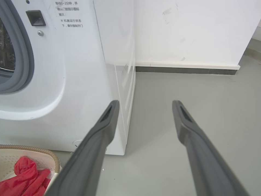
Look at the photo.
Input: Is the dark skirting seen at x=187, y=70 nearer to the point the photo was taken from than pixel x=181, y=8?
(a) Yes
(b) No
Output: b
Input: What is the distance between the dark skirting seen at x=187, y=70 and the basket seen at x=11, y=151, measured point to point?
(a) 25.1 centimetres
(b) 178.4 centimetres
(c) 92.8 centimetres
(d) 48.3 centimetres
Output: c
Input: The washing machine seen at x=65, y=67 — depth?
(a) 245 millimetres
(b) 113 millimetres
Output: a
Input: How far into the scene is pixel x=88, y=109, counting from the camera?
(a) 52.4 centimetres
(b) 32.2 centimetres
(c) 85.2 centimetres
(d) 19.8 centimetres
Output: b
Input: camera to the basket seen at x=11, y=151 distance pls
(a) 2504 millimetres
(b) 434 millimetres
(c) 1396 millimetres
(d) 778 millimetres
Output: b
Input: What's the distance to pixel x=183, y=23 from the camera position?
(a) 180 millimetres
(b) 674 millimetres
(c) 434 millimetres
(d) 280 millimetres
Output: b
